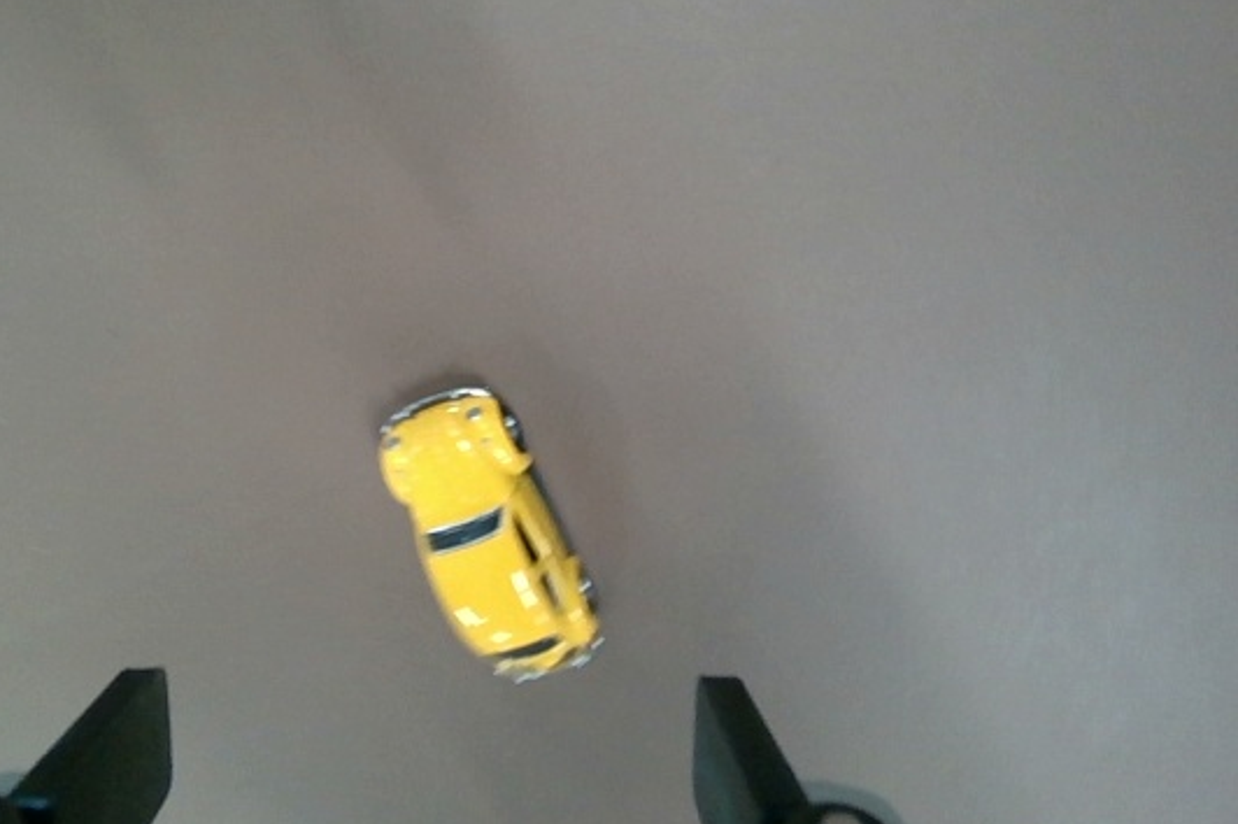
Width across the car @ (517, 594), please. [cm] -> 4.9 cm
Range to the car @ (517, 594)? [cm] -> 30.1 cm
Guess the length of the car @ (517, 594). [cm] -> 10.9 cm
